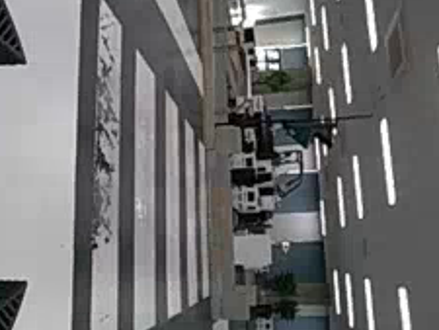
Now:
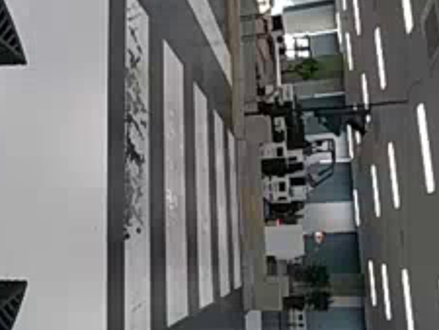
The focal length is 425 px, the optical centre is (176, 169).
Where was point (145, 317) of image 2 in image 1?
[112, 327]
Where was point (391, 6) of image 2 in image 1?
[357, 24]
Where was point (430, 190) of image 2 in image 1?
[391, 202]
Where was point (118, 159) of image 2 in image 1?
[87, 168]
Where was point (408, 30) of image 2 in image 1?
[373, 46]
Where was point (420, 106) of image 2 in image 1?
[383, 121]
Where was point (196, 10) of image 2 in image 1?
[169, 21]
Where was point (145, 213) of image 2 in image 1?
[113, 223]
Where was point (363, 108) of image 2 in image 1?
[330, 121]
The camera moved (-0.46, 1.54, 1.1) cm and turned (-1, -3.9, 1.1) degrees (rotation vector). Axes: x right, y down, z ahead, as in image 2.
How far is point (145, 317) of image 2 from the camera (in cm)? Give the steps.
Same point in image 1: (112, 327)
Lens distortion: small
With the camera's turn undone = (112, 327) rotated by (1, 3.9, -1.1) degrees = (145, 318)
Shift in y = 318 - 317 = 1 px, too small to triangulate
Depth ~ 267.1 cm
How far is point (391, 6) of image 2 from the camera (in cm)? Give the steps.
Same point in image 1: (357, 24)
Lens distortion: small
With the camera's turn undone = (357, 24) rotated by (1, 3.9, -1.1) degrees = (390, 7)
Shift in x = 390 - 391 = -1 px, too small to triangulate
Depth ~ 718.1 cm
